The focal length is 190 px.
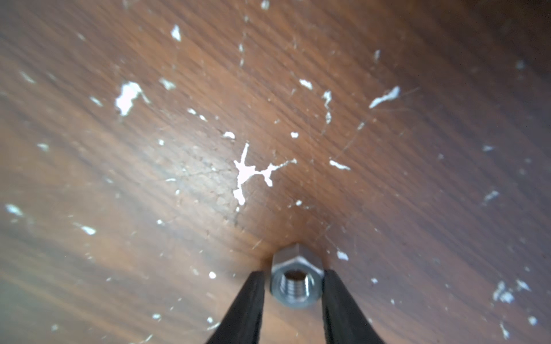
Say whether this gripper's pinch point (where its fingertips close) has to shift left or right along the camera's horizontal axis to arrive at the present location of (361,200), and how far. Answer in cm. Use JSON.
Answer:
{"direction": "right", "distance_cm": 3.0}

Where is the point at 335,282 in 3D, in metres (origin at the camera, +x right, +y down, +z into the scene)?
(0.022, 0.044, 0.083)

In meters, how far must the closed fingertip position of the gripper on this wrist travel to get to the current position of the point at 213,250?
0.043

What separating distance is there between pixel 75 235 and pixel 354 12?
0.159 metres

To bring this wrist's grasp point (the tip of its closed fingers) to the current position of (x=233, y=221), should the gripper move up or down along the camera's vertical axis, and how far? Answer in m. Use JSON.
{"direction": "up", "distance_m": 0.029}

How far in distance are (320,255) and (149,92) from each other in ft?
0.339

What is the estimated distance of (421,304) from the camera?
4.01 inches

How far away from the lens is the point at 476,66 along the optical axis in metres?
0.077

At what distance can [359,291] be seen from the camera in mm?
100

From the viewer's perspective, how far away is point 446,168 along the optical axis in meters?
0.086

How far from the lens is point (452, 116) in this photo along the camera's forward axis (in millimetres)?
81

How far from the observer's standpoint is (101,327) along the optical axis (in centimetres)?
10.9

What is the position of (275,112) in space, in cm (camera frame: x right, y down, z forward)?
(-0.4, -2.4, 8.2)

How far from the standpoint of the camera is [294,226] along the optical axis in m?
0.093

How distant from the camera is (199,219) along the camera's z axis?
0.093m

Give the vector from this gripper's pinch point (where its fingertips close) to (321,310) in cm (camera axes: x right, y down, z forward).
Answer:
(1.4, 1.7, 0.8)

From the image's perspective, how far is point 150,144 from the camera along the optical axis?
86 millimetres

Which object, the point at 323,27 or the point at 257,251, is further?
the point at 257,251

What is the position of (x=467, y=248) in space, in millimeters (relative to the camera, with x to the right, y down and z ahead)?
(89, 35, 94)

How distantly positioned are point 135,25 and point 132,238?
88mm

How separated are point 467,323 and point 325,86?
0.139m

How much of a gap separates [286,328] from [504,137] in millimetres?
134

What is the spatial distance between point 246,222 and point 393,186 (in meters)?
0.070
